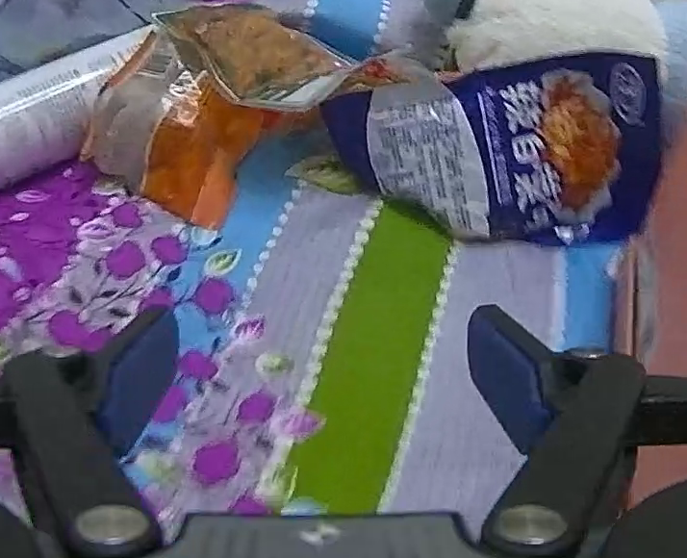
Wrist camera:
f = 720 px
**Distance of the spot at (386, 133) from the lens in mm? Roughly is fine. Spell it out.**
three hundred eighty millimetres

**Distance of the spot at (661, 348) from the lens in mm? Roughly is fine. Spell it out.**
two hundred sixty-five millimetres

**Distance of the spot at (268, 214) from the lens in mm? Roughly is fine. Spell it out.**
three hundred ninety-six millimetres

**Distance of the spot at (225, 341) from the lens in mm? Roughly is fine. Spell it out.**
three hundred forty-four millimetres

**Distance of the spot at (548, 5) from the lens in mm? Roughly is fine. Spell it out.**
three hundred eighty-three millimetres

